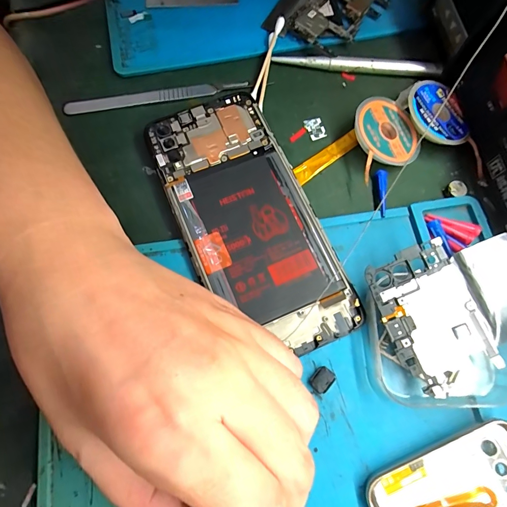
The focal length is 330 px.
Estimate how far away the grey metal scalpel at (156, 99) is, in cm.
21.9
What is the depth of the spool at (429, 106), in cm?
20.4
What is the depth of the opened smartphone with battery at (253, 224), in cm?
18.9
